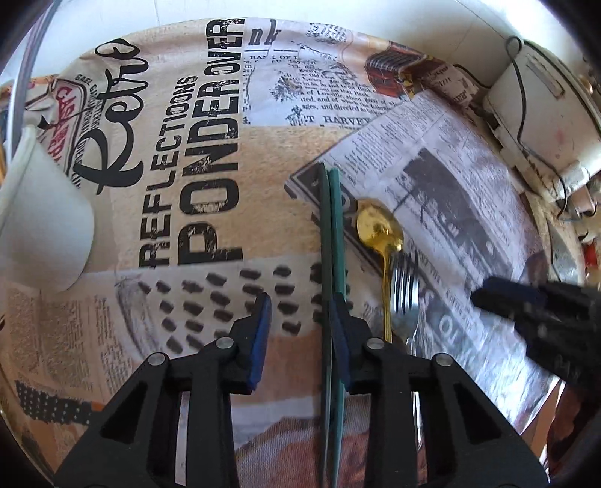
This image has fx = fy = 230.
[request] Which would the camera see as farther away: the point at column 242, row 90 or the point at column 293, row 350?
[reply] point at column 242, row 90
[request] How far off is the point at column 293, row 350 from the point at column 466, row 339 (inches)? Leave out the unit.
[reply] 5.5
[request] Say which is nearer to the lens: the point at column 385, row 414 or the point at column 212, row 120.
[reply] point at column 385, row 414
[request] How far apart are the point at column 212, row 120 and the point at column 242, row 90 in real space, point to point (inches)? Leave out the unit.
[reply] 2.0
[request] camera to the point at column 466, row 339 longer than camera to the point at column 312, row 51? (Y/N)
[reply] N.
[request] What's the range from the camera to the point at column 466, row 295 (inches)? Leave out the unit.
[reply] 6.0
